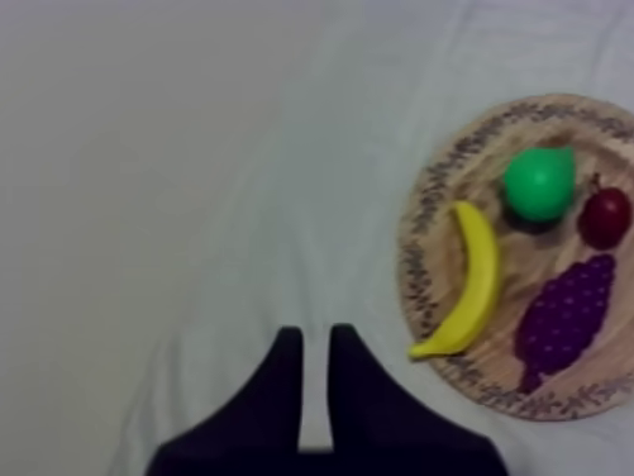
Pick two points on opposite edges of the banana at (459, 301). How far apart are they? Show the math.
Real span ≈ 13.3 cm
Endpoints: (444, 353), (486, 217)
Apparent span = √((486 − 444)² + (353 − 217)²) = 142 px
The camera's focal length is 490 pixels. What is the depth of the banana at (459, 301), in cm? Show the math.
Depth = focal length × real span / apparent span = 490 × 13.3 / 142 = 45.9 cm
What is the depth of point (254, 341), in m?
0.558
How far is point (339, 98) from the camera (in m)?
0.598
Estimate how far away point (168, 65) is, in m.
0.502
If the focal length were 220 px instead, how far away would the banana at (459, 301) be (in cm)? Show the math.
Depth = focal length × real span / apparent span = 220 × 13.3 / 142 = 20.6 cm
